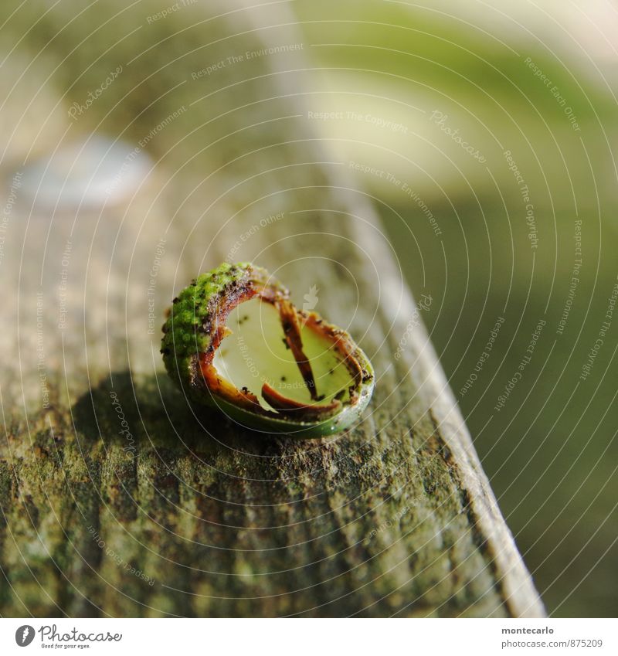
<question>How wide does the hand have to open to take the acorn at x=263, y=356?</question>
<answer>about 1.3cm</answer>
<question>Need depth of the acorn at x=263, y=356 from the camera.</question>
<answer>about 9.1cm</answer>
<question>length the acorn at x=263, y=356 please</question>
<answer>about 2.0cm</answer>
